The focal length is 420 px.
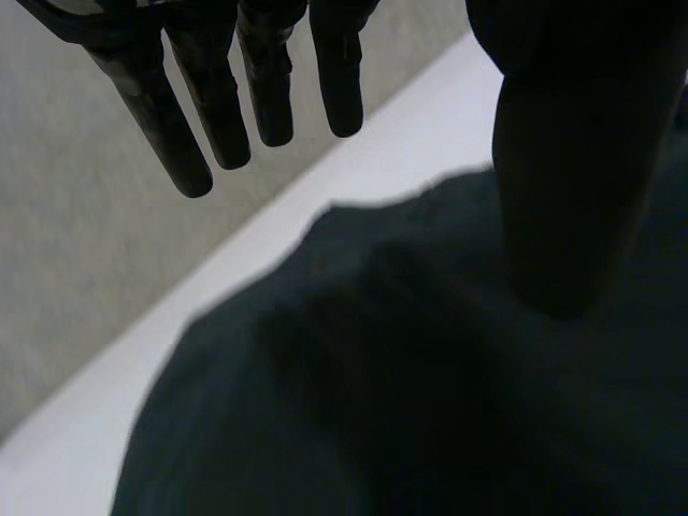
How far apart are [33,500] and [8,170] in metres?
0.435

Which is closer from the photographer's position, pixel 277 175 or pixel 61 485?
pixel 61 485

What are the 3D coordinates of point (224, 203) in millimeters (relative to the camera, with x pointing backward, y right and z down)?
(-723, -207, -99)

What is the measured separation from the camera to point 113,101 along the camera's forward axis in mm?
617

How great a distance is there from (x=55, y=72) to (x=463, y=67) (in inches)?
25.41

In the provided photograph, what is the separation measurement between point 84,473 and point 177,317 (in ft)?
0.748

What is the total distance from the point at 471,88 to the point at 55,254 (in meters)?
0.692

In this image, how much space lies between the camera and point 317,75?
2.442 ft

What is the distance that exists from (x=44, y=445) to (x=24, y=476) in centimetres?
4.0

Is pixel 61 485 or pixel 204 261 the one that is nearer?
pixel 61 485

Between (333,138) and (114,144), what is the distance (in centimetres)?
36.5

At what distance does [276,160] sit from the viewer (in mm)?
749

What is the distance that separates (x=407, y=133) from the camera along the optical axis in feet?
2.204

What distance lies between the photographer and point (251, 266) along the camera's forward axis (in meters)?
0.641

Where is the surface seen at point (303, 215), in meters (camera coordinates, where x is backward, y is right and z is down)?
(-0.669, -0.065, -0.073)

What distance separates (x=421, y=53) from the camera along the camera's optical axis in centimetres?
83.2

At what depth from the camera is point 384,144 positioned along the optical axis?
0.688 meters

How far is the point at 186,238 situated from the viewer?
70.8cm

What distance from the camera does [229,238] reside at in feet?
2.425

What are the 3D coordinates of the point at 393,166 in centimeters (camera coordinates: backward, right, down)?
(-61.8, 7.2, -14.0)
